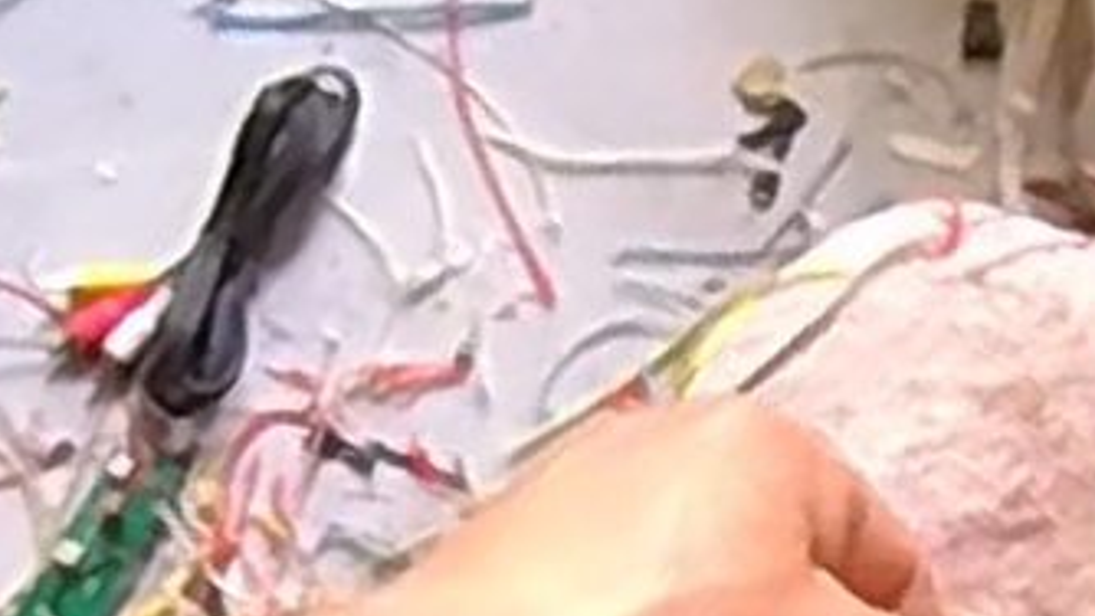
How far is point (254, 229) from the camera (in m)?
0.836
